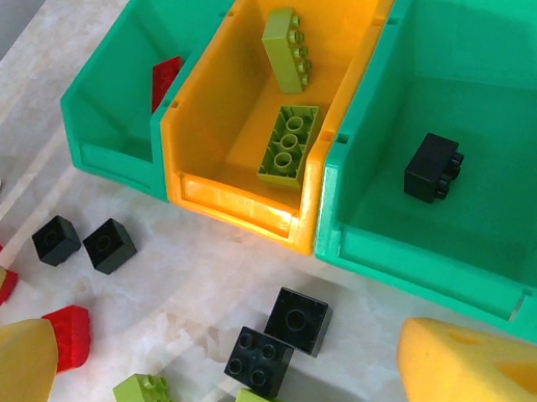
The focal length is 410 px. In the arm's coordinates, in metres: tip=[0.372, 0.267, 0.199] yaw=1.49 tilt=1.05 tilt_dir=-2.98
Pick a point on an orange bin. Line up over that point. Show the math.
Orange bin: at (235, 196)
Going straight down, the gripper lands at: (350, 395)
Error right in the picture ≈ -0.050 m
Error up in the picture ≈ 0.119 m
Picture right, in the arm's axes = (cos(yaw), sin(yaw)) = (cos(1.49), sin(1.49)) = (0.081, 0.997)
Picture up, in the arm's axes = (-sin(yaw), cos(yaw)) = (-0.997, 0.081)
Move = error right · picture right + error up · picture up = -0.050 · (0.081, 0.997) + 0.119 · (-0.997, 0.081) = (-0.123, -0.040) m
Goal = tip + move = (0.372, 0.267) + (-0.123, -0.040) = (0.249, 0.227) m
Length of the move = √((-0.123)² + (-0.040)²) = 0.129 m
Lined up to begin with (within 0.02 m)? 0.129 ≥ 0.02, so no
